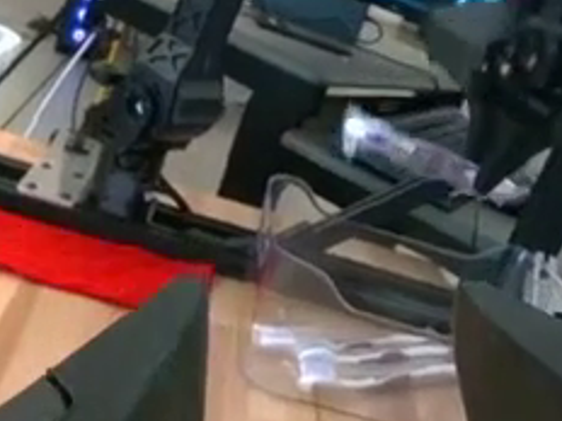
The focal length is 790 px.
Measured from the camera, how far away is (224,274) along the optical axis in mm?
687

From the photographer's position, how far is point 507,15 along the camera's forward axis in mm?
486

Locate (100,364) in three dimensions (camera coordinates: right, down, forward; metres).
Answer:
(-0.018, 0.015, 0.079)

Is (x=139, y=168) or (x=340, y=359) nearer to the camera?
(x=340, y=359)

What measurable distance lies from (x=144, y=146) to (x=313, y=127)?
351 millimetres

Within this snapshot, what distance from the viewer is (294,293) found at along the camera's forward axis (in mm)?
589

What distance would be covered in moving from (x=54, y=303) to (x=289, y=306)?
0.560 feet

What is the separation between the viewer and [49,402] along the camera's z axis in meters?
0.070

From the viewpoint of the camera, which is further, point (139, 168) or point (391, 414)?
point (139, 168)

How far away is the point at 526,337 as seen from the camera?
8.7 centimetres

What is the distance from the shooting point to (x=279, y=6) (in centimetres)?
116.5

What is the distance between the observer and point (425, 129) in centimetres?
106.7

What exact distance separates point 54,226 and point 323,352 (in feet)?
0.809

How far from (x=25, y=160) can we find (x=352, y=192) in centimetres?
35.6

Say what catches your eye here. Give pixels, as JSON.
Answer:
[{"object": "clear bin", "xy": [388, 337]}]

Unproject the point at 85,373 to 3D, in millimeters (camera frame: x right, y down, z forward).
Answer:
(-19, 16, 76)

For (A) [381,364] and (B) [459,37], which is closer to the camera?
(B) [459,37]

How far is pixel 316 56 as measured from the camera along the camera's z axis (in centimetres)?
103.2
